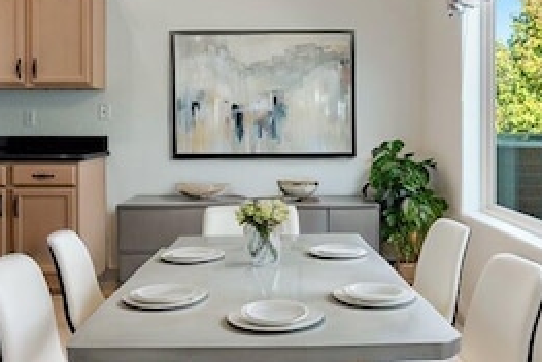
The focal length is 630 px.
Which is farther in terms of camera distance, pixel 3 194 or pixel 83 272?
pixel 3 194

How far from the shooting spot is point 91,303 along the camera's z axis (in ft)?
7.50

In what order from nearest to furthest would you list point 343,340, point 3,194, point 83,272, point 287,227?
point 343,340 < point 83,272 < point 287,227 < point 3,194

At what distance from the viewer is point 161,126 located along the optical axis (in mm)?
4743

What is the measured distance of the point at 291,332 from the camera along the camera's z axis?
1.48 metres

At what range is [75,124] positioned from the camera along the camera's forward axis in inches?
186

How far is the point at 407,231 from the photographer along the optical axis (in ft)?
13.7

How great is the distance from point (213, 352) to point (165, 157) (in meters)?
3.48

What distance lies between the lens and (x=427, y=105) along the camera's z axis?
4.67m

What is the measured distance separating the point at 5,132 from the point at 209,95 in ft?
5.17

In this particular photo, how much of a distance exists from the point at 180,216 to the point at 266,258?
2.24 metres

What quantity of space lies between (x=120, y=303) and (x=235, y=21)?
3342 millimetres

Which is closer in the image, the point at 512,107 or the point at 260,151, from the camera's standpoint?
the point at 512,107

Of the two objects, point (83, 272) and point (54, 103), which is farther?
point (54, 103)

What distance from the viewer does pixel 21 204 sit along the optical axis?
413cm

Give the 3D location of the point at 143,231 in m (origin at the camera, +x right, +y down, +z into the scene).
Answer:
(-0.88, 0.34, 4.33)

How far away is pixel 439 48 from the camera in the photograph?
4.32 metres

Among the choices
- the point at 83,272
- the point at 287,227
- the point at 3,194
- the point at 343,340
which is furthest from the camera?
the point at 3,194

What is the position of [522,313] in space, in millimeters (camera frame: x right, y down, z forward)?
(648, 340, 1661)

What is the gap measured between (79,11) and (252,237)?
2835 mm

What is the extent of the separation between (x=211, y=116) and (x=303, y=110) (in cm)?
70

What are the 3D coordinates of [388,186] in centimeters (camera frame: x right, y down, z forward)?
(79, 3, 428)

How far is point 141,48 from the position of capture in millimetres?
4693
